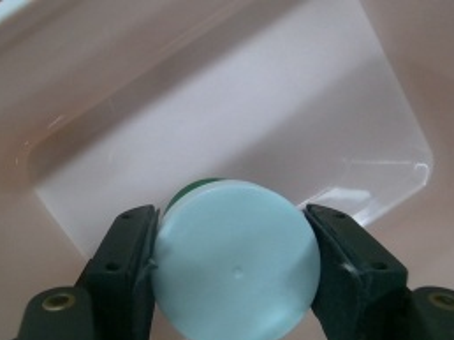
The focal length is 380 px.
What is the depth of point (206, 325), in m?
0.09
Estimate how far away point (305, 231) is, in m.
0.09
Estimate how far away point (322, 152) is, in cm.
22.1
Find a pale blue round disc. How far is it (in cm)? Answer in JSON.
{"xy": [236, 277], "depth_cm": 8.9}
